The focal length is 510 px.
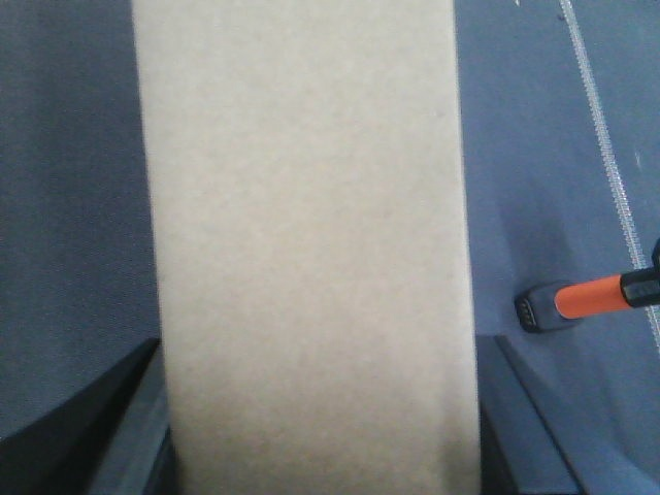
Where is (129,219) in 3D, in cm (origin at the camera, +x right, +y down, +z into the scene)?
(-13.0, -0.4, 35.2)

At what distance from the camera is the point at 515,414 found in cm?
7.3

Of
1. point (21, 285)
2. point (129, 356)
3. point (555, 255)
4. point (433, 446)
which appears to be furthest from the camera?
point (555, 255)

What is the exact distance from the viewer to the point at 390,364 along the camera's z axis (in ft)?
0.236

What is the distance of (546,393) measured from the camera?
0.256 ft

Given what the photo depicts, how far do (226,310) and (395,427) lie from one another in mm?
28

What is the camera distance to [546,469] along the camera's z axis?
0.063 metres

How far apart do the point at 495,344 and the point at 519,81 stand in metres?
0.604

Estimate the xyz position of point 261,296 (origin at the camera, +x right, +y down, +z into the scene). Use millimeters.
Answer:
(-8, 10, 72)

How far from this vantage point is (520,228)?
1.782 ft

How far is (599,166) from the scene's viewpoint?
65.5cm

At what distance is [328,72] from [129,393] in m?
0.058

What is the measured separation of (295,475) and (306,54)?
0.192 feet

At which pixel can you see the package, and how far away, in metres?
[304,206], 0.072 metres

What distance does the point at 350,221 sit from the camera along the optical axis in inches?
2.82

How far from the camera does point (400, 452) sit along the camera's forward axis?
0.233 feet

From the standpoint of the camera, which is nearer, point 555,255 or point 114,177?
point 114,177

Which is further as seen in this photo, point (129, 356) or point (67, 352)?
point (67, 352)
